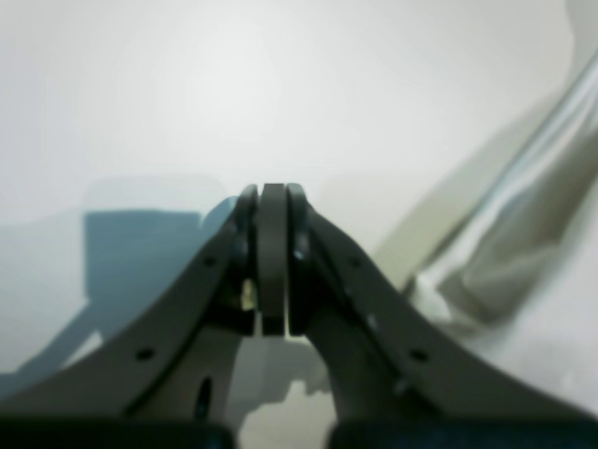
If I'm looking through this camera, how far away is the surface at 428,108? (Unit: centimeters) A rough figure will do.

15 cm

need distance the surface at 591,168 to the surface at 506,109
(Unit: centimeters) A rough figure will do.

6 cm

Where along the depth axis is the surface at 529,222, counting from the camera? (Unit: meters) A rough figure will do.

0.18 m

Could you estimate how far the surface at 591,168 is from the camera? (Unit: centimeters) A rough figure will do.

18 cm

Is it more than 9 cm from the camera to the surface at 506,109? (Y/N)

Y

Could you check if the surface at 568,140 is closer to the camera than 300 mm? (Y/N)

Y

